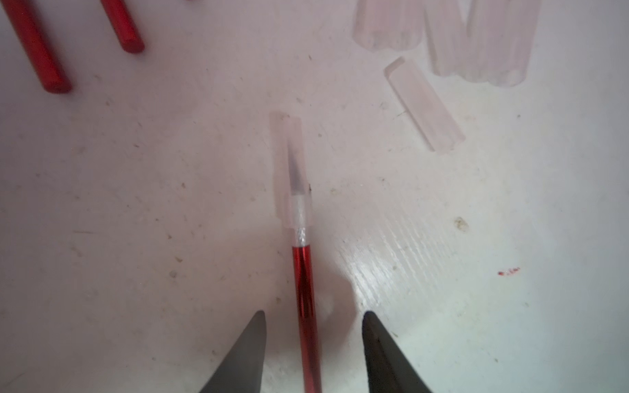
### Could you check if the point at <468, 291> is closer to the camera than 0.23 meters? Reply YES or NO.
YES

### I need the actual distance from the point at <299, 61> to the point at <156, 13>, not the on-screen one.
0.058 meters

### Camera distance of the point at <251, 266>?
0.099 meters

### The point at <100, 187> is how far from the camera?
0.090 meters

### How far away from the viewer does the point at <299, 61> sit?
0.098 meters

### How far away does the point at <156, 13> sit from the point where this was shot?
0.090 meters

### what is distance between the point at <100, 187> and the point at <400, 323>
0.140 meters

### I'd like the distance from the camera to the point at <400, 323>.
0.109 meters

